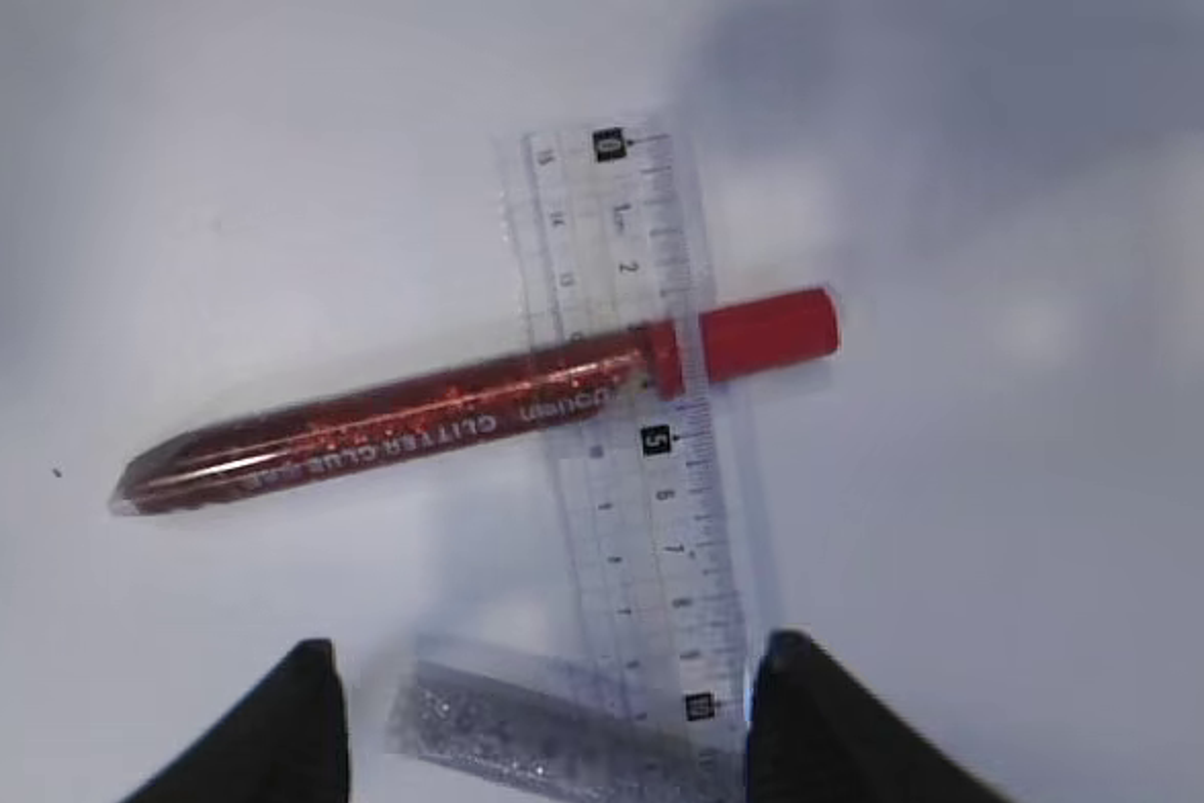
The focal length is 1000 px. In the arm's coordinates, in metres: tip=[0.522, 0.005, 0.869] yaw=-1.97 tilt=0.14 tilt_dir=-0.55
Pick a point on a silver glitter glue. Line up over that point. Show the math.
Silver glitter glue: at (560, 748)
Spot straight below the gripper: (528, 471)
Gap right in the picture ≈ 0.006 m
Gap up in the picture ≈ -0.050 m
Picture right, in the arm's axes = (cos(yaw), sin(yaw)) = (cos(-1.97), sin(-1.97)) = (-0.389, -0.921)
Picture up, in the arm's axes = (-sin(yaw), cos(yaw)) = (0.921, -0.389)
Move = gap right × picture right + gap up × picture up = 0.006 × (-0.389, -0.921) + (-0.050) × (0.921, -0.389) = (-0.048, 0.014) m
Target = tip + move = (0.522, 0.005) + (-0.048, 0.014) = (0.474, 0.019) m
Length of the move = √((-0.048)² + 0.014²) = 0.050 m
Lined up before the move (within 0.02 m)? 0.050 ≥ 0.02, so no
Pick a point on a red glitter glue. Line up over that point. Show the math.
Red glitter glue: at (476, 404)
Spot straight below the gripper: (528, 471)
Gap right in the picture ≈ -0.009 m
Gap up in the picture ≈ 0.017 m
Picture right, in the arm's axes = (cos(yaw), sin(yaw)) = (cos(-1.97), sin(-1.97)) = (-0.389, -0.921)
Picture up, in the arm's axes = (-sin(yaw), cos(yaw)) = (0.921, -0.389)
Move = gap right × picture right + gap up × picture up = -0.009 × (-0.389, -0.921) + 0.017 × (0.921, -0.389) = (0.019, 0.002) m
Target = tip + move = (0.522, 0.005) + (0.019, 0.002) = (0.541, 0.007) m
Length of the move = √(0.019² + 0.002²) = 0.019 m
Lined up before the move (within 0.02 m)? 0.019 < 0.02, so yes
